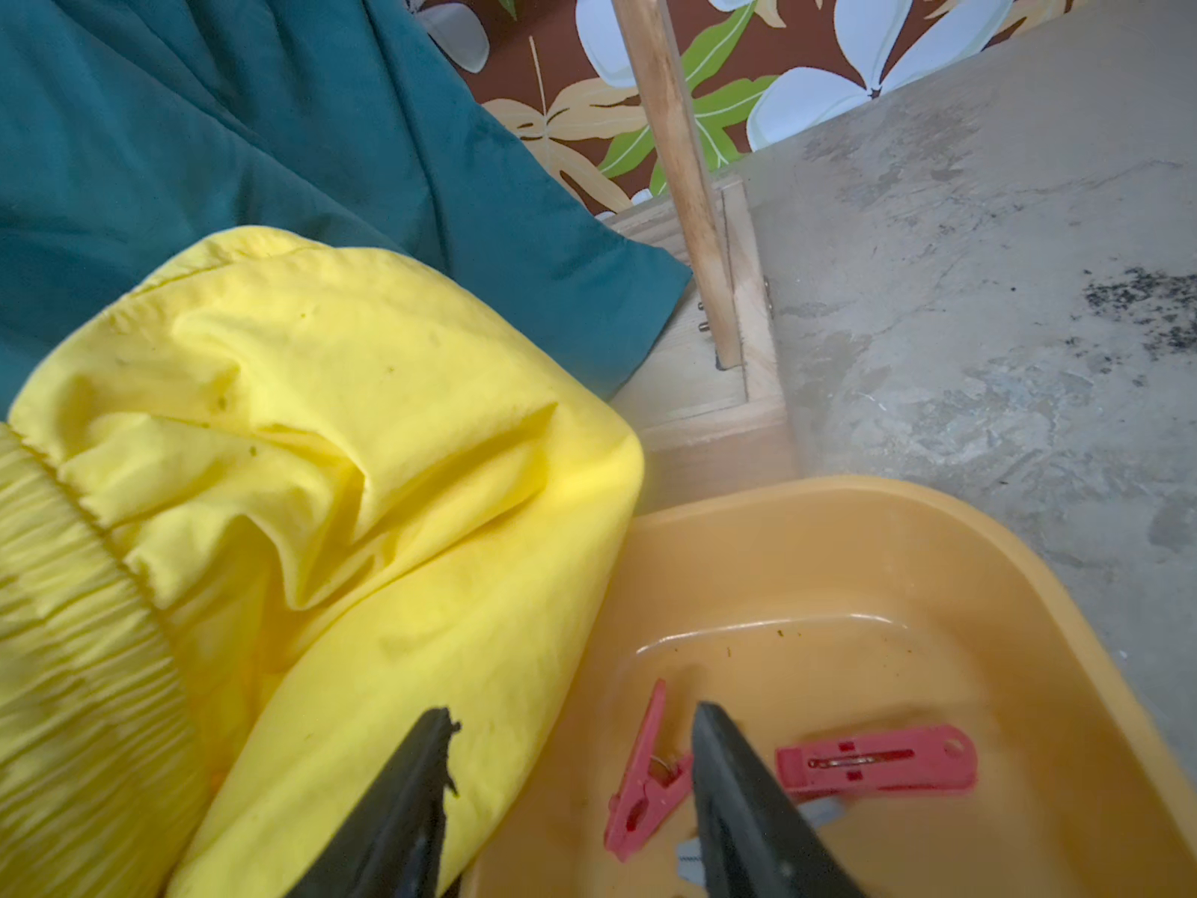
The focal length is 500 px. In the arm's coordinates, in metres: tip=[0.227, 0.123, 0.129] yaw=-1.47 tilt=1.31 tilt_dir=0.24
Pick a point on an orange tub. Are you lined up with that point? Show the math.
Orange tub: at (978, 560)
Spot straight below the gripper: (724, 861)
Error right in the picture ≈ 0.096 m
Error up in the picture ≈ 0.050 m
Picture right, in the arm's axes = (cos(yaw), sin(yaw)) = (cos(-1.47), sin(-1.47)) = (0.101, -0.995)
Picture up, in the arm's axes = (-sin(yaw), cos(yaw)) = (0.995, 0.101)
Move = error right * picture right + error up * picture up = 0.096 * (0.101, -0.995) + 0.050 * (0.995, 0.101) = (0.059, -0.090) m
Target = tip + move = (0.227, 0.123) + (0.059, -0.090) = (0.286, 0.033) m
Length of the move = sqrt(0.059^2 + (-0.090)^2) = 0.108 m
Lined up (within 0.02 m)? 0.108 >= 0.02, so no
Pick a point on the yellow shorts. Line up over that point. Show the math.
Yellow shorts: at (333, 435)
Spot straight below the gripper: (724, 861)
Error right in the picture ≈ -0.054 m
Error up in the picture ≈ 0.066 m
Picture right, in the arm's axes = (cos(yaw), sin(yaw)) = (cos(-1.47), sin(-1.47)) = (0.101, -0.995)
Picture up, in the arm's axes = (-sin(yaw), cos(yaw)) = (0.995, 0.101)
Move = error right * picture right + error up * picture up = -0.054 * (0.101, -0.995) + 0.066 * (0.995, 0.101) = (0.060, 0.060) m
Target = tip + move = (0.227, 0.123) + (0.060, 0.060) = (0.287, 0.183) m
Length of the move = sqrt(0.060^2 + 0.060^2) = 0.085 m
Lined up before moving (within 0.02 m)? 0.085 >= 0.02, so no
